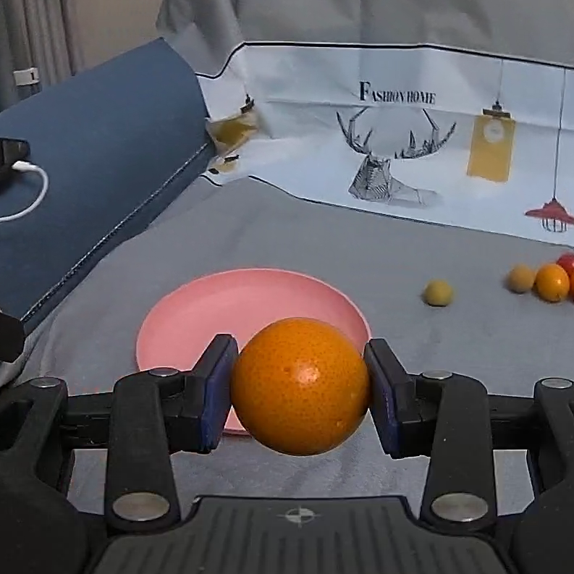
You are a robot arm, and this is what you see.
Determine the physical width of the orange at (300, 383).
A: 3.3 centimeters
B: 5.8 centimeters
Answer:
A
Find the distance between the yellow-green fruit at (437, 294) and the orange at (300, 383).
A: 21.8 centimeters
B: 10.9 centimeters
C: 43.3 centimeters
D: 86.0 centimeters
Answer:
C
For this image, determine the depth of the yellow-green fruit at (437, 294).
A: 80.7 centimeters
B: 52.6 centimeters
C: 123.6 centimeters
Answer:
B
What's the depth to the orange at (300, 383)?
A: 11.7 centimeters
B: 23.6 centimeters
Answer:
A
